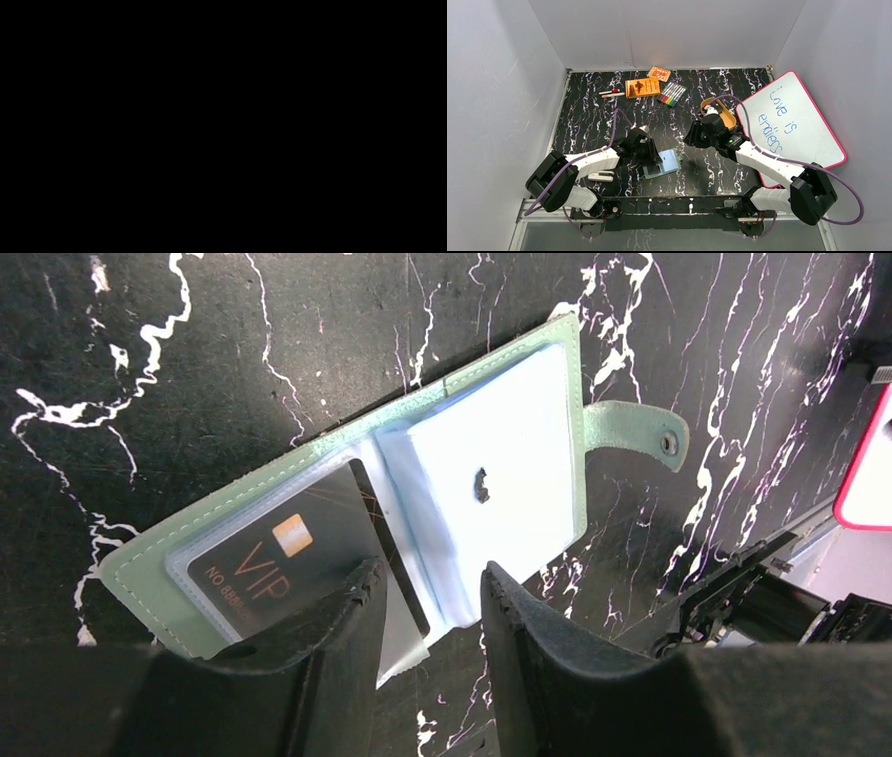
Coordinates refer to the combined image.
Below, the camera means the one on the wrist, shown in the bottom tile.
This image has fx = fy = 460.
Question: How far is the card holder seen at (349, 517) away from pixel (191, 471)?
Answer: 4.3 cm

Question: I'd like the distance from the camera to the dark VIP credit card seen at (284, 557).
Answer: 12.6 cm

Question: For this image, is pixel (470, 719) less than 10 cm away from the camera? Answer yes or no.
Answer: no

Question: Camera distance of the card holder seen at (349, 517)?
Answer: 13.4 cm

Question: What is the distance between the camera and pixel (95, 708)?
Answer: 3.0 cm

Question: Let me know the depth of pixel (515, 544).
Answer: 17.7 cm

